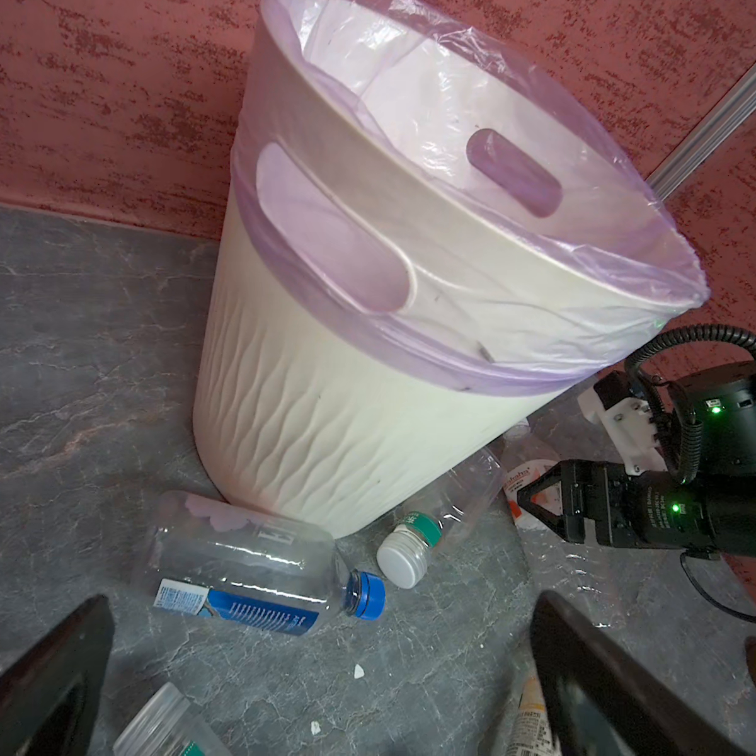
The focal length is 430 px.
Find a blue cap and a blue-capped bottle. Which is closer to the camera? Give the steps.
Blue cap: at (370, 607), depth ≈ 31.7 cm
Blue-capped bottle: at (252, 568), depth ≈ 28.1 cm
Comparison: 28.1 < 31.7
Closer: blue-capped bottle
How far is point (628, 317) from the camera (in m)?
0.165
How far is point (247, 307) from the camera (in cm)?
23.3
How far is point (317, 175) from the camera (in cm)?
16.3
